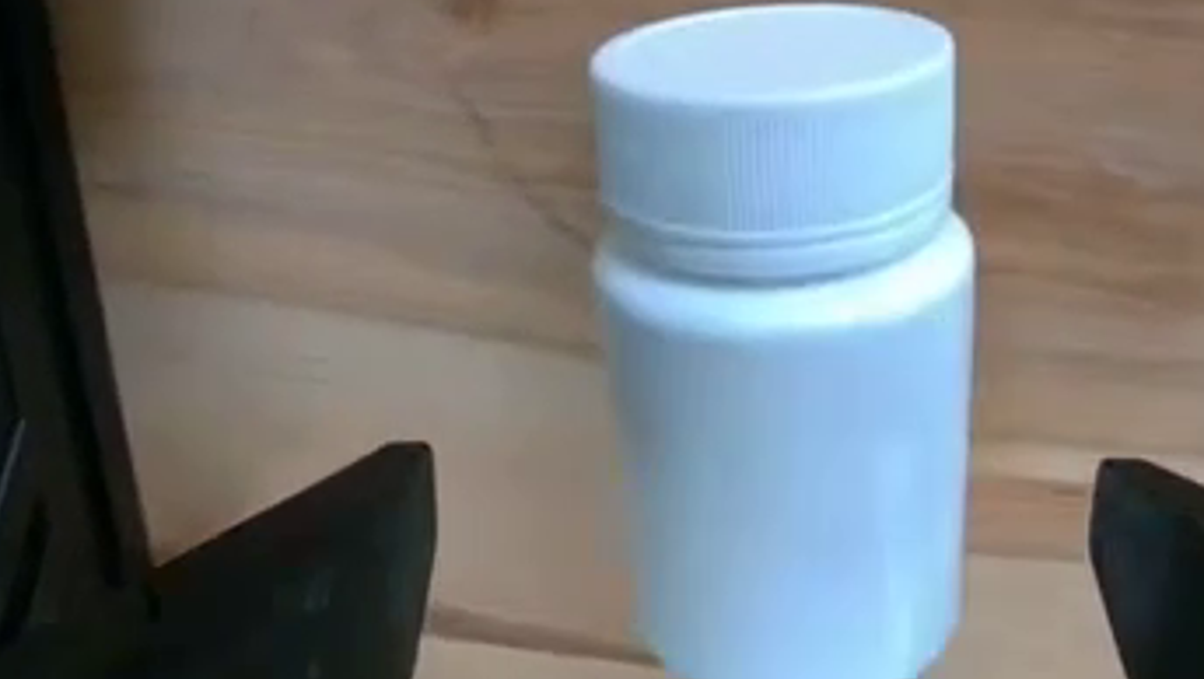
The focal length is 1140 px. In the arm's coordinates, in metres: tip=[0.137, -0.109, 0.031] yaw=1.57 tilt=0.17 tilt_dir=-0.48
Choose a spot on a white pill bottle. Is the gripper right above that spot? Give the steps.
White pill bottle: pixel (785, 253)
Spot straight below the gripper: (777, 474)
Offset right in the picture ≈ 0.000 m
Offset up in the picture ≈ 0.022 m
Picture right, in the arm's axes = (cos(yaw), sin(yaw)) = (cos(1.57), sin(1.57)) = (0.001, 1.000)
Picture up, in the arm's axes = (-sin(yaw), cos(yaw)) = (-1.000, 0.001)
Move = offset right * picture right + offset up * picture up = 0.000 * (0.001, 1.000) + 0.022 * (-1.000, 0.001) = (-0.022, 0.000) m
Target = tip + move = (0.137, -0.109) + (-0.022, 0.000) = (0.115, -0.109) m
Distance to move = sqrt((-0.022)^2 + 0.000^2) = 0.022 m
Lined up (within 0.02 m)? 0.022 >= 0.02, so no
